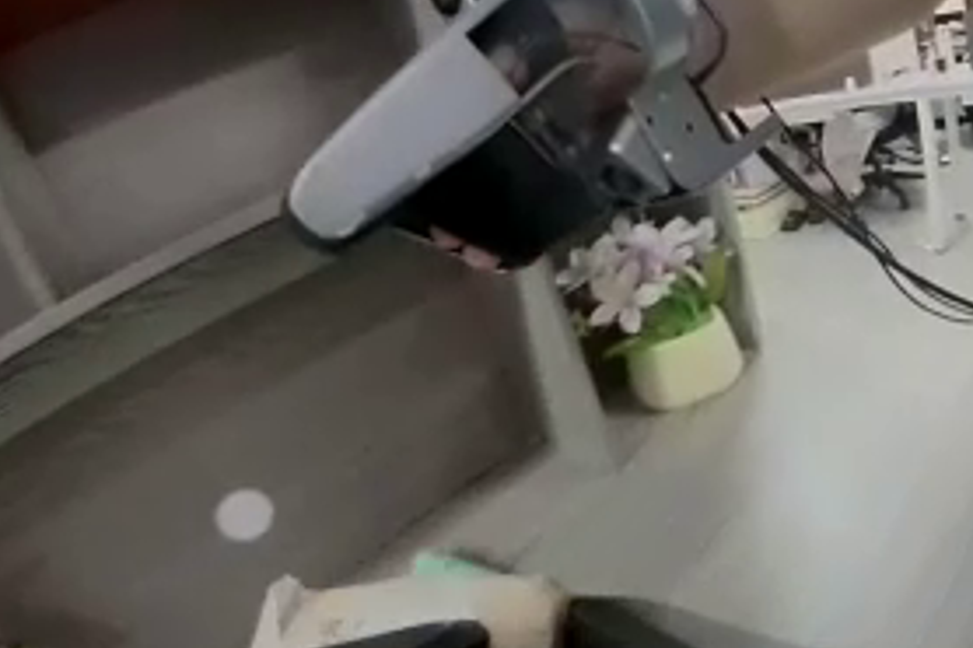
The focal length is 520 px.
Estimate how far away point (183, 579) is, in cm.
40.9
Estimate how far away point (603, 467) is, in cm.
48.6
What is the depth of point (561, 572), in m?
0.397
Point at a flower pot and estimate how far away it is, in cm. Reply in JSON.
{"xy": [670, 373], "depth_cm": 52.7}
